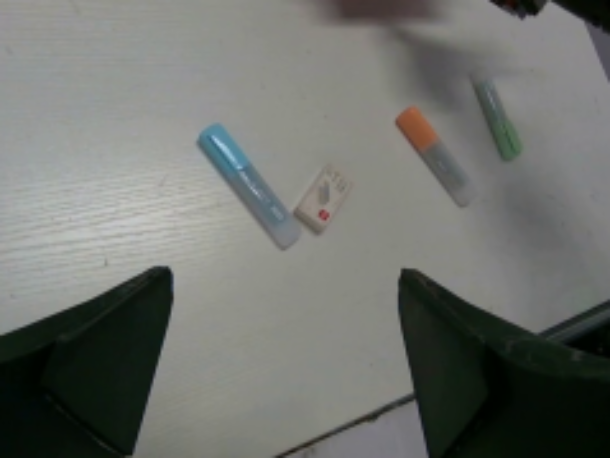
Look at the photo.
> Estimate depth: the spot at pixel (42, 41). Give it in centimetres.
~32.9 cm
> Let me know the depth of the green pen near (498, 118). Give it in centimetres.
~51.4 cm
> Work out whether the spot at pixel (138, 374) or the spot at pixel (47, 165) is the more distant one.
the spot at pixel (47, 165)
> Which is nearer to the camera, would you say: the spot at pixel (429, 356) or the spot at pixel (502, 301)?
the spot at pixel (429, 356)
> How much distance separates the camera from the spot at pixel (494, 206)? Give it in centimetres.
~49.2 cm
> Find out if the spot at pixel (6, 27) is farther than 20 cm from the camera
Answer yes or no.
yes
